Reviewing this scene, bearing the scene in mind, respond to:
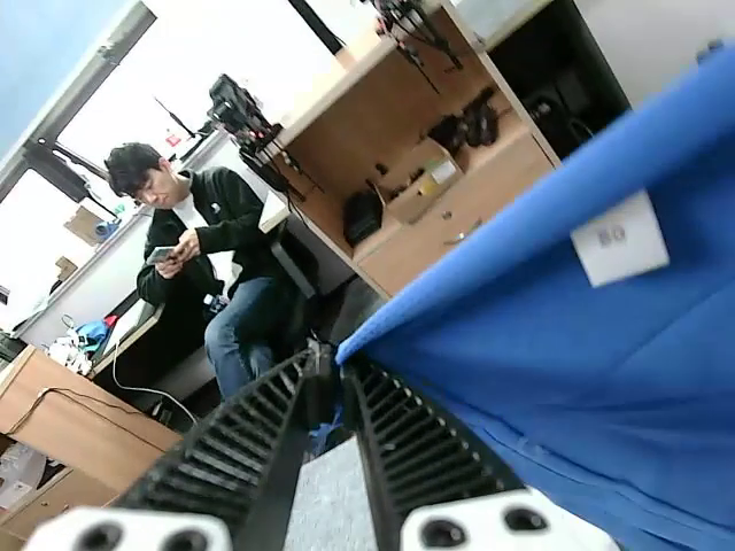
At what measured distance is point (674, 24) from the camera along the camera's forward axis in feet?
5.132

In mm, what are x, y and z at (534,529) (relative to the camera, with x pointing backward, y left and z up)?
(-74, -26, -37)

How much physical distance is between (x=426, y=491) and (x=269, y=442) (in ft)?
0.097

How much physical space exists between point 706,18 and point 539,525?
6.156 feet

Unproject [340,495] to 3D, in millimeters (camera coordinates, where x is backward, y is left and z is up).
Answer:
(-699, 17, -302)

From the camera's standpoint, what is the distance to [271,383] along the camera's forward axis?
11.2cm

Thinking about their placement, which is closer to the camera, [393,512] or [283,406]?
[393,512]

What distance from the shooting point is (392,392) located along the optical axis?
0.362 ft

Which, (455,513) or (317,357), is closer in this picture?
(455,513)

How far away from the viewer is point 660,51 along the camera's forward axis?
5.475ft

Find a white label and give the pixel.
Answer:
[619, 240]

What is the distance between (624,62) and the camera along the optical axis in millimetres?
1779

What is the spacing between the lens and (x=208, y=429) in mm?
96

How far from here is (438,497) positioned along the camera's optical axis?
82 mm

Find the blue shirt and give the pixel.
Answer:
(551, 333)

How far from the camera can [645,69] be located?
1.756 meters
